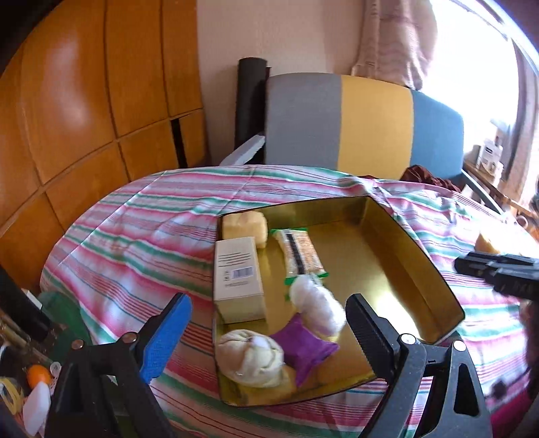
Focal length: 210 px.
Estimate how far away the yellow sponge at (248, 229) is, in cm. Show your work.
Actual size ≈ 6.9 cm
Opposite edges: (221, 229), (267, 229)
Size in pixels = 267 − 221 = 46 px
Depth = focal length × actual size / size in pixels = 210 × 6.9 / 46 = 31.5 cm
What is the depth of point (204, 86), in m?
1.09
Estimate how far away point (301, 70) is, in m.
0.92
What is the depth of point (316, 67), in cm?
89.1
